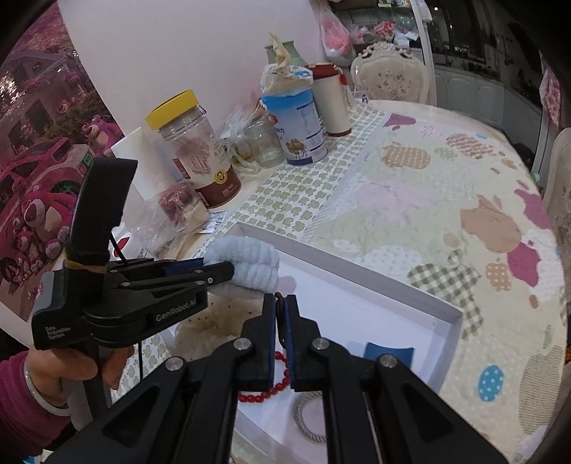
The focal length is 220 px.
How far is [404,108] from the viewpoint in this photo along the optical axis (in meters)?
0.534

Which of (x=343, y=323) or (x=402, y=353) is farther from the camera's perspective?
(x=343, y=323)

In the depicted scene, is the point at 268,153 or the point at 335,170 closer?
the point at 335,170

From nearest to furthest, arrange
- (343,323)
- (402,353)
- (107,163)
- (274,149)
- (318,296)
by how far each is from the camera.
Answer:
(107,163)
(402,353)
(343,323)
(318,296)
(274,149)

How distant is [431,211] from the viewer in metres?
0.269

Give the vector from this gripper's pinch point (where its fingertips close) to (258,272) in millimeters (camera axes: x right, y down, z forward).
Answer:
(-18, -10, 81)

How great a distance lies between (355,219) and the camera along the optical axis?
310 millimetres

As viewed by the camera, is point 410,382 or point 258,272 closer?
point 410,382

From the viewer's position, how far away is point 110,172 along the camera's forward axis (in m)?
0.085

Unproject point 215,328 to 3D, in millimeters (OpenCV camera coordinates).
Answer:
(-70, 98, 236)

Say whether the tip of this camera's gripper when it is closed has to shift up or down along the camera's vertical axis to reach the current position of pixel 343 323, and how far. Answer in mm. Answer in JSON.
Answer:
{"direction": "down", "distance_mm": 50}

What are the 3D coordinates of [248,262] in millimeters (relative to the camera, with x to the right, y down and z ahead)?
(-26, 18, 212)

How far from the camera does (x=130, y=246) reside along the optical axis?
303 mm

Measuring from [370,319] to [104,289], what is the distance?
240 millimetres

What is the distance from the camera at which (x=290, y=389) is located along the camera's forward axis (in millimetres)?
190

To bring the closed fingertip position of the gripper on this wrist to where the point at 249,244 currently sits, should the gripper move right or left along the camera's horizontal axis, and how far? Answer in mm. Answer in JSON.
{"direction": "left", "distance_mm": 27}

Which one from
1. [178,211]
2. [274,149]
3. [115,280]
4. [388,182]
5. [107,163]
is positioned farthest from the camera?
[274,149]

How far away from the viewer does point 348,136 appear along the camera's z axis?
19.12 inches

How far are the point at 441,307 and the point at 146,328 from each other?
25.1 cm

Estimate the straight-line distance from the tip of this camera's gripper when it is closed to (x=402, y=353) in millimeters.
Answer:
130

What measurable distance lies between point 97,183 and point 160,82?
512mm

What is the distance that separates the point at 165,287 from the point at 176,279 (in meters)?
0.018

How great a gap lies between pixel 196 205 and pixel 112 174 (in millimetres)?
323

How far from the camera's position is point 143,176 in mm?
384

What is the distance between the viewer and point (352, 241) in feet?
0.947

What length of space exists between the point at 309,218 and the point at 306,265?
0.300 ft

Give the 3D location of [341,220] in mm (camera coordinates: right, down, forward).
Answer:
(100, -36, 319)
